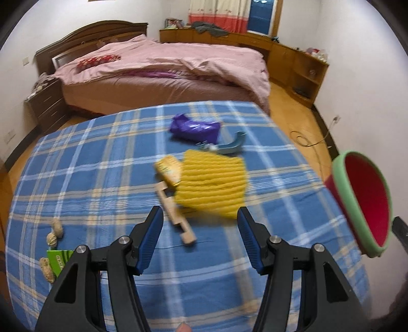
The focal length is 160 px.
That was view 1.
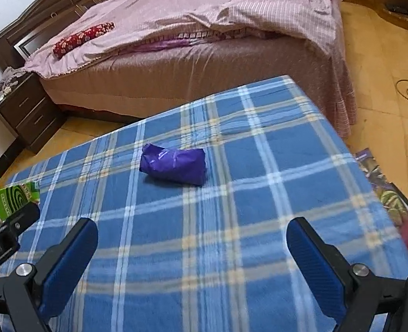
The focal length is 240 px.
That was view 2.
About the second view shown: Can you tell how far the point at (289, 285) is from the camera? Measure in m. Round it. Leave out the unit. 0.15
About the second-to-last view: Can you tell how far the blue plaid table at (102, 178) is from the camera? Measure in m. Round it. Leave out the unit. 0.18
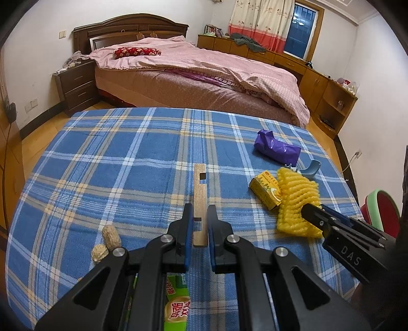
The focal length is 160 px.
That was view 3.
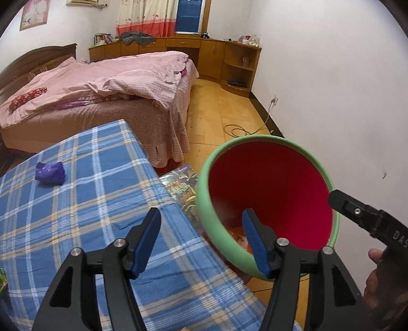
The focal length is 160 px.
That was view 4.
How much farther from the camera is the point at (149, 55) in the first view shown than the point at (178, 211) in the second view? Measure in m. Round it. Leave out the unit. 0.79
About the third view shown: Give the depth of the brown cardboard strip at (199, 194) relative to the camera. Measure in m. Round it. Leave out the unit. 0.13
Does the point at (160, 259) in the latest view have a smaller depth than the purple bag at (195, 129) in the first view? yes
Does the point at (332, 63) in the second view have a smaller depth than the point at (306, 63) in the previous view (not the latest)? yes
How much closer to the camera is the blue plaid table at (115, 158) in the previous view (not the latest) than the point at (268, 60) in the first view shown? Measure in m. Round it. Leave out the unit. 1.95
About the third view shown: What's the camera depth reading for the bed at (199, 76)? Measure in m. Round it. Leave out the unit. 0.77
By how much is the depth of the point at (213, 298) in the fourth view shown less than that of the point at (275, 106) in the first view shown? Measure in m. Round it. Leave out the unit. 1.53
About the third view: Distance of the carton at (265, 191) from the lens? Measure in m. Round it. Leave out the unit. 0.16
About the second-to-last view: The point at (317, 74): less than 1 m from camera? no
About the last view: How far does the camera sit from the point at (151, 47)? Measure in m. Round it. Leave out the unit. 2.23
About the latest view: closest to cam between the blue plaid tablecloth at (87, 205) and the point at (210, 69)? blue plaid tablecloth at (87, 205)
